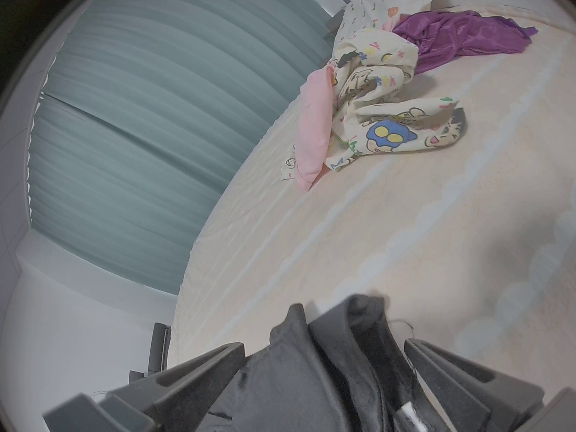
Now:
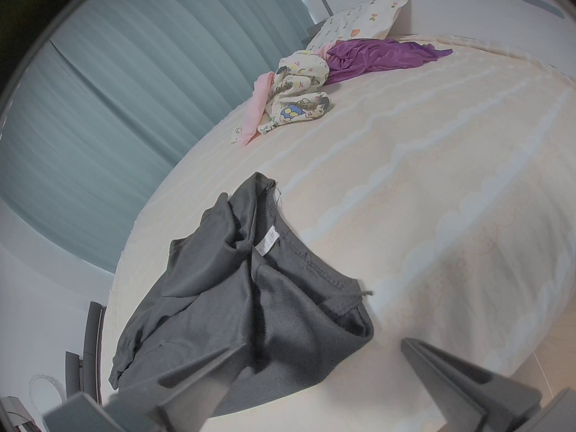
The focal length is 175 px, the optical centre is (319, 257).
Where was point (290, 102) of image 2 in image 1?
[380, 114]
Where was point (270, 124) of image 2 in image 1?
[346, 154]
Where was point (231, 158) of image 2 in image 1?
[291, 212]
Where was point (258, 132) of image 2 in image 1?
[327, 168]
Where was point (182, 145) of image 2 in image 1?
[226, 170]
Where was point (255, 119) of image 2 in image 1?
[319, 149]
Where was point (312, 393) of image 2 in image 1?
out of view
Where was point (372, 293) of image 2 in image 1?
out of view
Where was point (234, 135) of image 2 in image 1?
[286, 170]
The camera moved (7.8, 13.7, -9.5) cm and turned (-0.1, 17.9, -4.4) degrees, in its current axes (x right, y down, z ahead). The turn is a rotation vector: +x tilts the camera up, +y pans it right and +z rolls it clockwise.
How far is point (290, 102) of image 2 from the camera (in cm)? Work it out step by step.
Match in image 1: (380, 114)
Lens distortion: too large to triangulate
Estimated depth ≈ 24.3 cm
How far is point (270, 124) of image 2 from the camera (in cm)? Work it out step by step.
Match in image 1: (346, 154)
Lens distortion: too large to triangulate
Estimated depth ≈ 27.8 cm
